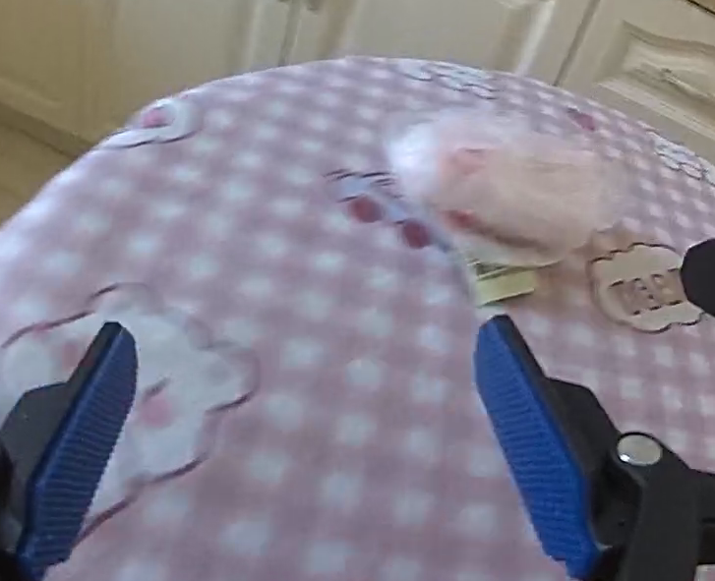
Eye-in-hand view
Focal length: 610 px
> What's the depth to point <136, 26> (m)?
0.925 metres
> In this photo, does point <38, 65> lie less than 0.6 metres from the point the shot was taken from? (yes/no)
No
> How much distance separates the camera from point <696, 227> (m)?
0.355 metres
